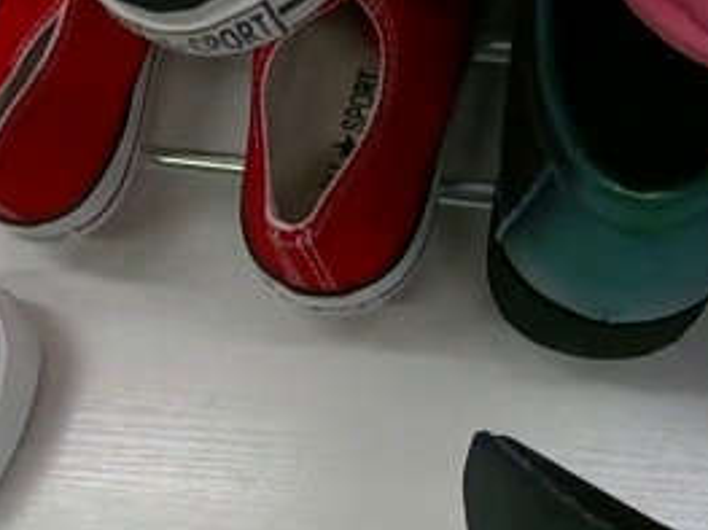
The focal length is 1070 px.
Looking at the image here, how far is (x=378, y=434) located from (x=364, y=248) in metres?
0.089

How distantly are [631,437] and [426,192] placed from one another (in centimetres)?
11.6

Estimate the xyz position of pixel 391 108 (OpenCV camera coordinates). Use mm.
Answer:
(11, -48, 335)

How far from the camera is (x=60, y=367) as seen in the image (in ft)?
1.356

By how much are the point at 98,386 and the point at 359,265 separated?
132 millimetres

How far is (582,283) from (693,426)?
10.2 centimetres

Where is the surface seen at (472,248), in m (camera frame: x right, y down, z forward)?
(0.043, -0.006, 0.413)

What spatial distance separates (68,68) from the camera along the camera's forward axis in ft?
1.164

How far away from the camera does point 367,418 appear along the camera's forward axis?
15.64 inches

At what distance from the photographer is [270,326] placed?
41.1 cm

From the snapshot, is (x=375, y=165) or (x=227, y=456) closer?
(x=375, y=165)

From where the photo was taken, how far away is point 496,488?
0.453 ft

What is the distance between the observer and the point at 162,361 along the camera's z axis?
0.410 m

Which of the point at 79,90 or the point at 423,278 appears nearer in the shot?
the point at 79,90

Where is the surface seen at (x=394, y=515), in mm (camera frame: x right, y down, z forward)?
(14, 90, 386)

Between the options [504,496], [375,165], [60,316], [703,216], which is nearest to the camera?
[504,496]

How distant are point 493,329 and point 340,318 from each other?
0.186ft

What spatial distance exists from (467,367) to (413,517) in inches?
2.31

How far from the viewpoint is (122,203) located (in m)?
0.431

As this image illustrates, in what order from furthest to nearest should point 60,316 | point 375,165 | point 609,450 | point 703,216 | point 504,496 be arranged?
point 60,316 → point 609,450 → point 375,165 → point 703,216 → point 504,496

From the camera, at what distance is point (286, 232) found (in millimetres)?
309

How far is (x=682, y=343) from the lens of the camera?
0.397 m

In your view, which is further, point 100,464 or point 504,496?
point 100,464
